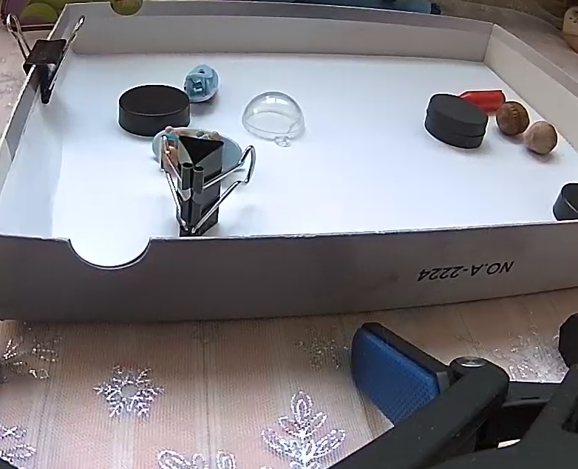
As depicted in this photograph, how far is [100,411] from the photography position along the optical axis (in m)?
0.135

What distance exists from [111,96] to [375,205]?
0.144 m

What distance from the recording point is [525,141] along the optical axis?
0.963ft

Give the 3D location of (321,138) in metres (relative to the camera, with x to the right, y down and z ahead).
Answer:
(0.016, -0.045, 0.259)

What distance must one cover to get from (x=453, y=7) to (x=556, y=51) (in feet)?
0.360

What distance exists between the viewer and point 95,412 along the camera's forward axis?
134mm

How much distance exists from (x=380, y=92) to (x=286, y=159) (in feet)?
0.328

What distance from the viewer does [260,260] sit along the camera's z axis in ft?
0.490

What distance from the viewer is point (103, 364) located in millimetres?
146

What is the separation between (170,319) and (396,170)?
5.25 inches

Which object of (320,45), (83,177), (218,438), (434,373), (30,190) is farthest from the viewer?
(320,45)

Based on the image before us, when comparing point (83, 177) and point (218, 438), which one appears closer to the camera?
point (218, 438)

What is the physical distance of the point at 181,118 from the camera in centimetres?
24.2

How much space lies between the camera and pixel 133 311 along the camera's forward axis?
153 mm

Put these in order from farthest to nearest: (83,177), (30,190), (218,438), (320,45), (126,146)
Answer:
1. (320,45)
2. (126,146)
3. (83,177)
4. (30,190)
5. (218,438)

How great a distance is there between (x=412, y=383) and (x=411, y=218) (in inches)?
4.59

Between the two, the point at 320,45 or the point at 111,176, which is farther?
the point at 320,45

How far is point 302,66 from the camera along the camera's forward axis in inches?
12.68

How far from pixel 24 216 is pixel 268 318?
0.087 m

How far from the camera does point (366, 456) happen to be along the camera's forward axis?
71 mm

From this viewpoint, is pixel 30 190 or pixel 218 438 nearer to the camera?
pixel 218 438

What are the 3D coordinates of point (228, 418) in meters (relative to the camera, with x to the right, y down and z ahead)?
(-0.015, 0.049, 0.140)

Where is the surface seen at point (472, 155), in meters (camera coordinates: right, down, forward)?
(0.095, -0.038, 0.270)
